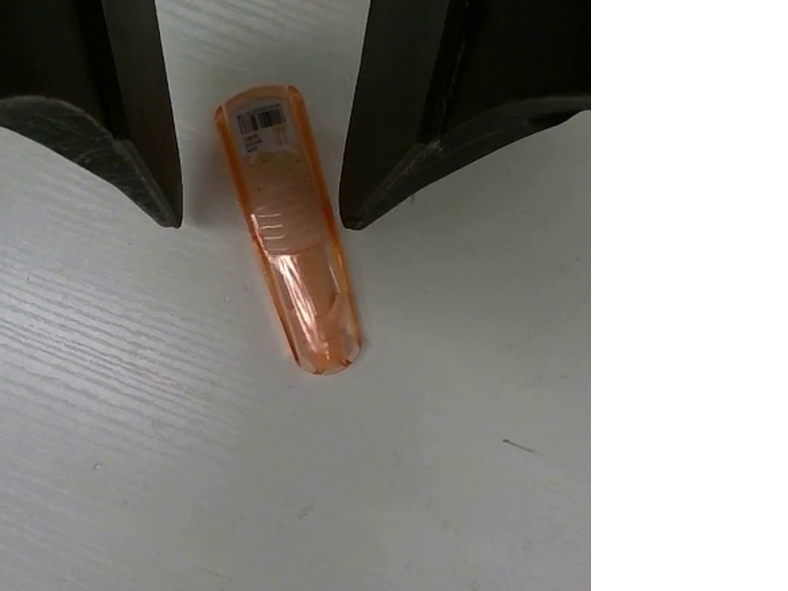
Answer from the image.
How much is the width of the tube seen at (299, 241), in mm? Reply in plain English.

About 25 mm, judging by the image.

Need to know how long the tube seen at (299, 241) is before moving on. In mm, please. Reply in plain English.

Estimated 84 mm.

